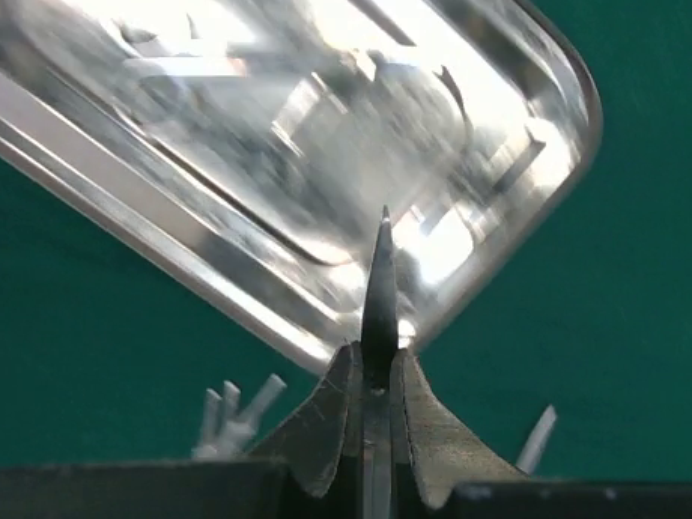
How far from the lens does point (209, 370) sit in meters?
0.27

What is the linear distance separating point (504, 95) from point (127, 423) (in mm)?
219

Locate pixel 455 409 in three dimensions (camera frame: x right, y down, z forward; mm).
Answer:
(51, 70, 271)

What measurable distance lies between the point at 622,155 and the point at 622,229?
3.1cm

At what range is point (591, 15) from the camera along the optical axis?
221 mm

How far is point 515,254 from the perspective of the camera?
0.817ft

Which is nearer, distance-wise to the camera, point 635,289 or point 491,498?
point 491,498

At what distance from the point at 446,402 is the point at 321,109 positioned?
14.1cm

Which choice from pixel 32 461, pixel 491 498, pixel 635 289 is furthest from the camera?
pixel 32 461

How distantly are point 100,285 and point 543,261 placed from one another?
188 mm

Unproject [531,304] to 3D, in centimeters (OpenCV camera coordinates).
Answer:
(8.2, 2.0, 25.5)

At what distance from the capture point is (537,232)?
246 mm

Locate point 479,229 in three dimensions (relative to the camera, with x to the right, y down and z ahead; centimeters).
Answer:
(5.5, -1.2, 24.4)

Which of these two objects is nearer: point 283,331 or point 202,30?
point 202,30

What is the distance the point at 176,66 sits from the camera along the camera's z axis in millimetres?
228

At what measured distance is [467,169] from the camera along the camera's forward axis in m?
0.24

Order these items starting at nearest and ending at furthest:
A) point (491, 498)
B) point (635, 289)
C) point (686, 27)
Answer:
point (491, 498)
point (686, 27)
point (635, 289)

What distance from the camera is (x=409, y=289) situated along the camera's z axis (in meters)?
0.25

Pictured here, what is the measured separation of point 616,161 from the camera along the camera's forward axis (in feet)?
0.78

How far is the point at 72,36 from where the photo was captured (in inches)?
8.86

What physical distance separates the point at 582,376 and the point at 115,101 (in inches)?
9.05

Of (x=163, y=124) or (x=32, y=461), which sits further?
(x=32, y=461)
